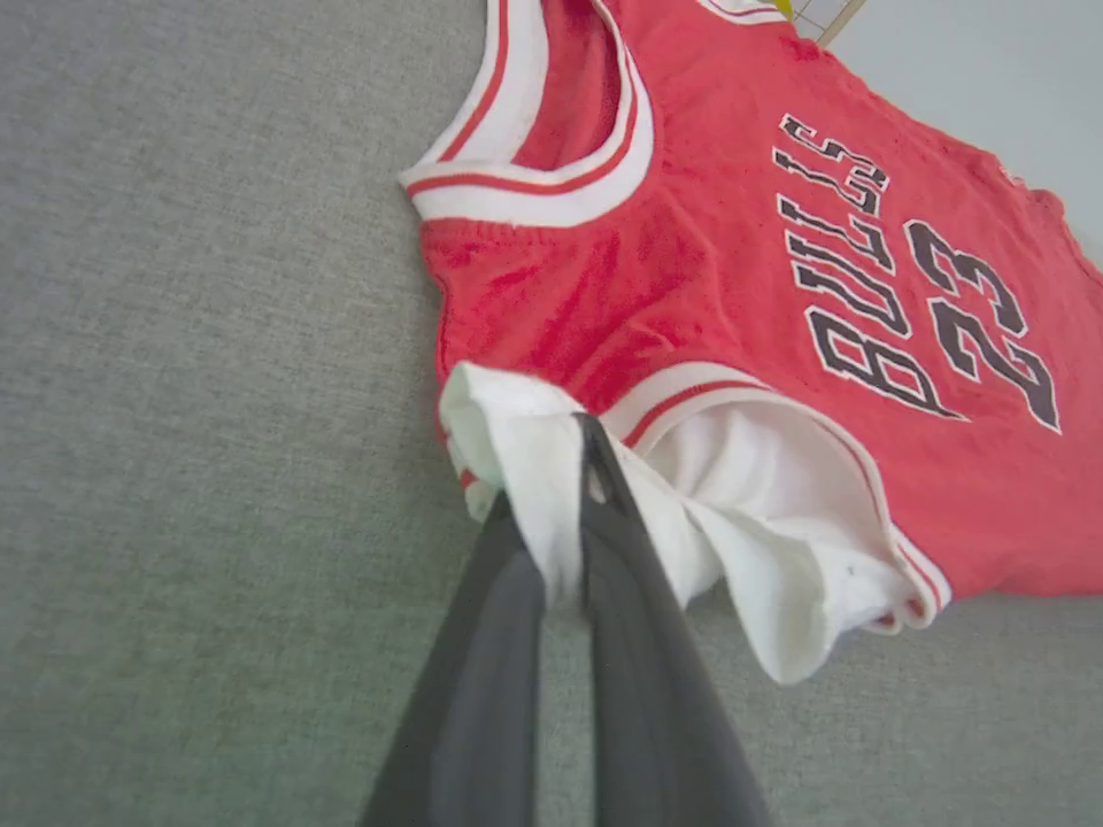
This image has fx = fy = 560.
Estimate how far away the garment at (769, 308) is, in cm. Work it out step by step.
Real size ~ 31.8 cm
Opposite edges: (485, 56), (1090, 592)
Apparent size = sqrt((1090 - 485)**2 + (592 - 56)**2) = 808 px
Depth = focal length * real size / apparent size = 560 * 31.8 / 808 = 22.0 cm
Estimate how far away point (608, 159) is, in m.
0.195
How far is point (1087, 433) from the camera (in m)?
0.262
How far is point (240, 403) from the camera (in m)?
0.130
